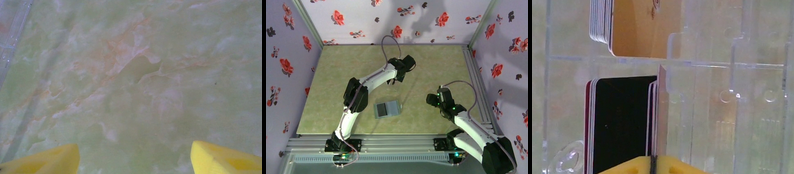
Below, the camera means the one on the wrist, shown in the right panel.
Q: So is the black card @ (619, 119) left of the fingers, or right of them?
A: The answer is left.
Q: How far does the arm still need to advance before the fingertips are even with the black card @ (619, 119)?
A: 2.3cm forward.
